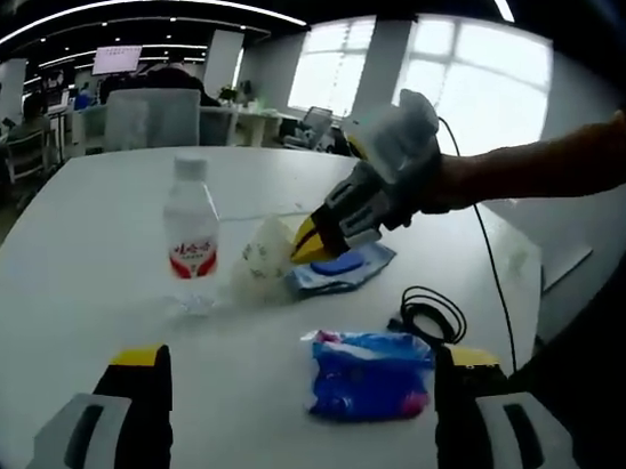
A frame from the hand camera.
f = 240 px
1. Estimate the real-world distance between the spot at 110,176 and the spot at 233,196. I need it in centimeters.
43.0
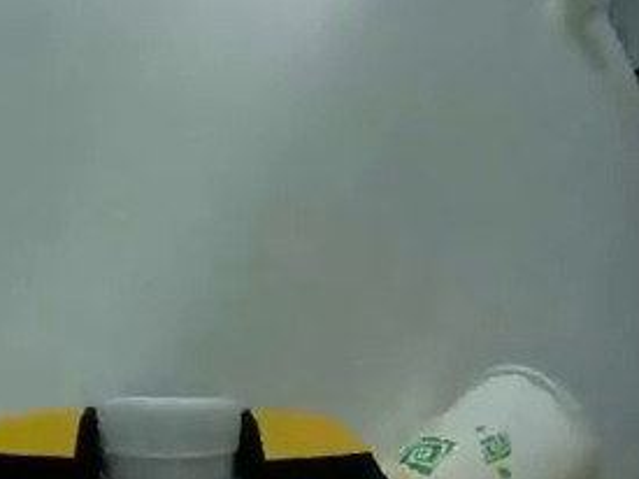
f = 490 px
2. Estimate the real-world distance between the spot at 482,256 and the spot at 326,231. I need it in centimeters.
8.6
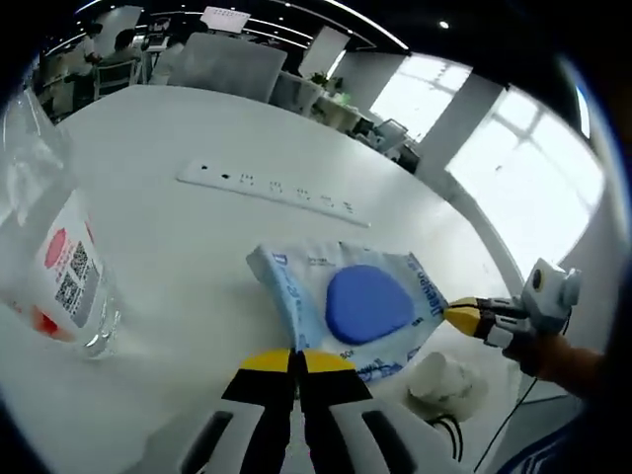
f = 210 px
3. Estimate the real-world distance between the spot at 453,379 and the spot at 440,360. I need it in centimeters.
2.6
